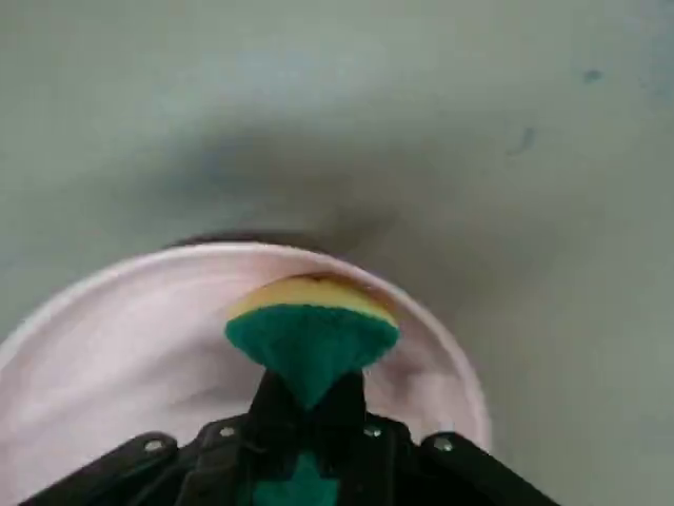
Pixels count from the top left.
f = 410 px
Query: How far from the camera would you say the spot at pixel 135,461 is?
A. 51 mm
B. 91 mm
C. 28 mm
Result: B. 91 mm
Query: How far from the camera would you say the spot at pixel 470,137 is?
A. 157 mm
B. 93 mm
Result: A. 157 mm
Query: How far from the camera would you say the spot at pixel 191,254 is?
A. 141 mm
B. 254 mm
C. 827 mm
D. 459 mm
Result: A. 141 mm
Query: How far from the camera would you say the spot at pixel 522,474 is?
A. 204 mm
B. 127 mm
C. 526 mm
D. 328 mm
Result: A. 204 mm
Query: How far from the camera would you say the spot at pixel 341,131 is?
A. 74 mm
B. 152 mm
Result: B. 152 mm
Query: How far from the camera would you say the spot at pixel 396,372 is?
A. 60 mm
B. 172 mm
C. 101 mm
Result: B. 172 mm
